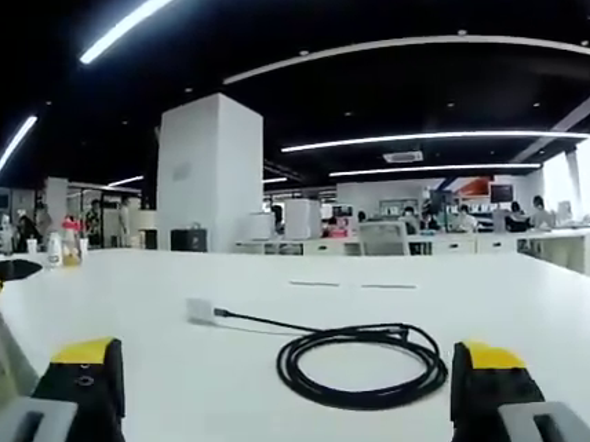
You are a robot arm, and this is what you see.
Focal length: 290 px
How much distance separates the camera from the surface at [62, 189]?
5.24 m

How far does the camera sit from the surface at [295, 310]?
0.46 m

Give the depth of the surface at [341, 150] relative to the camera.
5.41 m

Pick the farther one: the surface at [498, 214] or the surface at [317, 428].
The surface at [498, 214]

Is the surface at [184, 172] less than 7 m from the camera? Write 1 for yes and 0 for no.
1

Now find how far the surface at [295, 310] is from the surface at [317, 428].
0.30 m

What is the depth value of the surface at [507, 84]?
2.85 m

